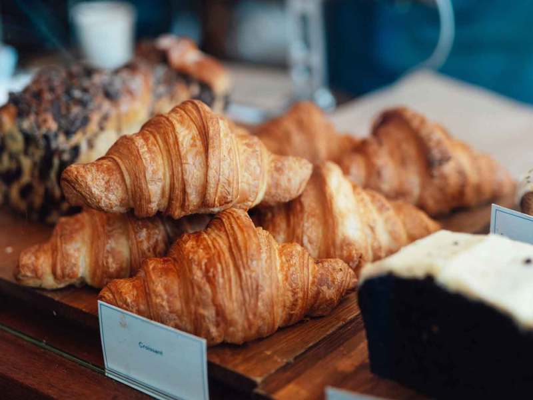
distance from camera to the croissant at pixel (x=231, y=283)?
0.614 m from the camera.
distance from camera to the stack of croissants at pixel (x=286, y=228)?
0.704 m from the camera.
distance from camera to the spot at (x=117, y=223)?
0.695 m from the camera.
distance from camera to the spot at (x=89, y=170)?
0.649 m from the camera.
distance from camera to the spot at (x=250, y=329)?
0.622 m from the camera.
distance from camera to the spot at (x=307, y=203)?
0.706 m from the camera.
